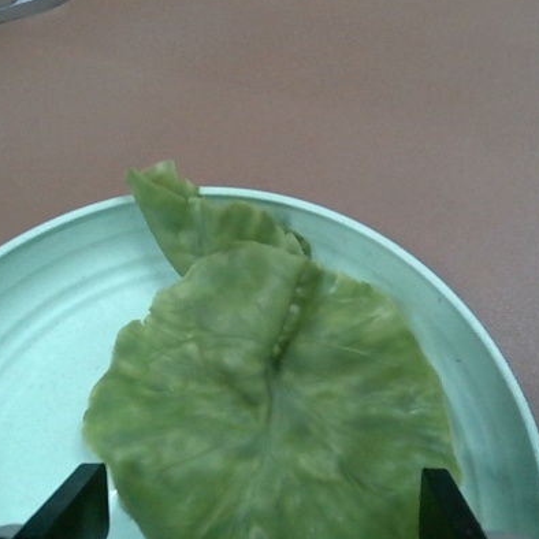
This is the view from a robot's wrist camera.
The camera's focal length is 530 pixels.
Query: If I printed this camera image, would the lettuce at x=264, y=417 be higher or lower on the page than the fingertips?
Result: In the camera image, the lettuce at x=264, y=417 appears higher than the fingertips.
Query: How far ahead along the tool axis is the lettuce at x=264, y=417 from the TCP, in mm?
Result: About 7 mm, forward only.
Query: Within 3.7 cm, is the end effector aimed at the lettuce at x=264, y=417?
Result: yes
